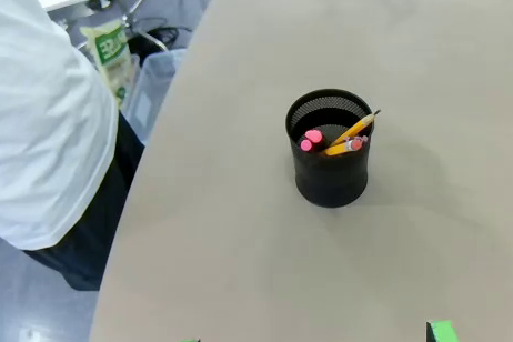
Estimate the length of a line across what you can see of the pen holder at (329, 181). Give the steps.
Physical size ≈ 12.5 cm
Edge pixels: (323, 89), (344, 205)
Apparent size = √((344 − 323)² + (205 − 89)²) = 118 px
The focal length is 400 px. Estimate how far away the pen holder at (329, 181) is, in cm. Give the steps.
Distance = focal length × physical size / apparent size = 400 × 12.5 / 118 = 42.4 cm
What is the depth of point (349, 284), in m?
0.407
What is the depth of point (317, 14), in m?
0.578
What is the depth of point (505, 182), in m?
0.441
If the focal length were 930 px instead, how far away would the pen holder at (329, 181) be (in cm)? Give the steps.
Distance = focal length × physical size / apparent size = 930 × 12.5 / 118 = 98.5 cm
